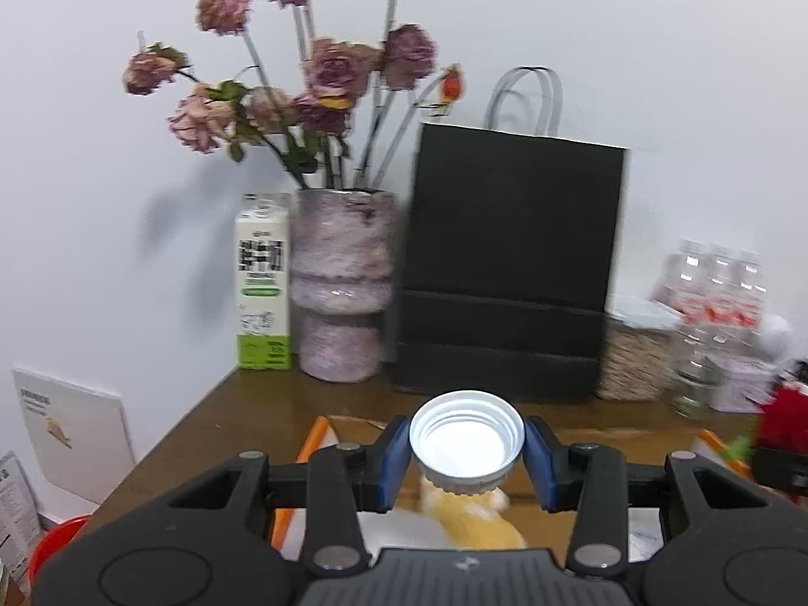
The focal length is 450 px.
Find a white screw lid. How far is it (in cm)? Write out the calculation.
Pixel: (467, 437)
Opposite edges: (462, 495), (470, 390)
Apparent size = sqrt((470 - 462)**2 + (495 - 390)**2) = 105 px
Physical size ~ 3.6 cm
Distance from the camera = focal length * physical size / apparent size = 450 * 3.6 / 105 = 15.4 cm
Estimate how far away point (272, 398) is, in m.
0.49
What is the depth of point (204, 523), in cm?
6.0
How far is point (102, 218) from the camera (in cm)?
58.8
